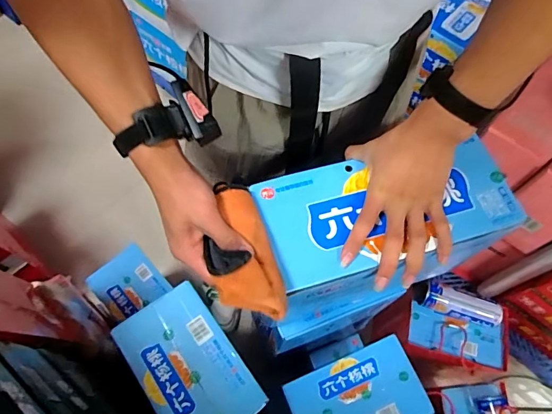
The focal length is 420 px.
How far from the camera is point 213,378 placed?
595 millimetres

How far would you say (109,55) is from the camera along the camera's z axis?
388mm

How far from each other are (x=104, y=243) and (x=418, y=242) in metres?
1.138

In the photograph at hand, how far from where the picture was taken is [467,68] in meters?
0.386

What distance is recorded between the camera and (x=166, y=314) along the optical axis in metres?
0.636

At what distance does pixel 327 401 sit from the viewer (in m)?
0.682

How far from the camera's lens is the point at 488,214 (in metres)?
0.499

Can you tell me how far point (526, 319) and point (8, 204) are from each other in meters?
1.650

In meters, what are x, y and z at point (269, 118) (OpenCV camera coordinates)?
(-0.009, -0.115, 0.540)

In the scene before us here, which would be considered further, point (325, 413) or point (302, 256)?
point (325, 413)

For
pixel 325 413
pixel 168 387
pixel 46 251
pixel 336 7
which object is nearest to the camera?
pixel 336 7

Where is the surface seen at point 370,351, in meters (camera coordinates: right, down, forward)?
(0.163, 0.248, 0.717)

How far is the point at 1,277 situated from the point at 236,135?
66.9cm

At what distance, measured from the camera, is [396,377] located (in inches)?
27.85

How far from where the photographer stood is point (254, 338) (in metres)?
1.209

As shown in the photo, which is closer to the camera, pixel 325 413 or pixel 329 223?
pixel 329 223

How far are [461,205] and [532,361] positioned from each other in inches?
40.09

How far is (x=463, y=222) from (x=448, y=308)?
0.517 metres

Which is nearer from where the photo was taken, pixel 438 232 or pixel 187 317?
pixel 438 232

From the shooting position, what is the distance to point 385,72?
0.504 metres

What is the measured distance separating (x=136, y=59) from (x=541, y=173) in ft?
2.682

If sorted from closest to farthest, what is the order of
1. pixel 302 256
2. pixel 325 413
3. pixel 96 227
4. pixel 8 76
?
pixel 302 256
pixel 325 413
pixel 96 227
pixel 8 76

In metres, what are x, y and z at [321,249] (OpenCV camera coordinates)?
(0.050, 0.048, 0.464)
